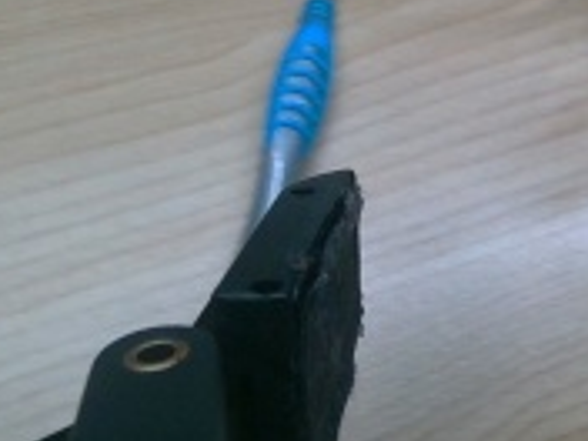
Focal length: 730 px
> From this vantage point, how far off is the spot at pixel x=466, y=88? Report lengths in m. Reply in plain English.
The estimated depth of the spot at pixel x=466, y=88 from the camera is 0.178 m.
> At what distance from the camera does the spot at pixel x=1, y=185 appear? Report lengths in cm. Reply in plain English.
The depth of the spot at pixel x=1, y=185 is 18.3 cm.
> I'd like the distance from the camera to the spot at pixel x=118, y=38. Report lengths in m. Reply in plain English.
The depth of the spot at pixel x=118, y=38 is 0.201 m.
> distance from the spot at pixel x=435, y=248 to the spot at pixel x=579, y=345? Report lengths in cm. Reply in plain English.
The vector from the spot at pixel x=435, y=248 to the spot at pixel x=579, y=345 has a length of 3.7 cm.
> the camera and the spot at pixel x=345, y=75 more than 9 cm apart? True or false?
true
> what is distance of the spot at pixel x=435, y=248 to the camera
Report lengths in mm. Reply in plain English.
Seen from the camera, the spot at pixel x=435, y=248 lies at a depth of 159 mm.
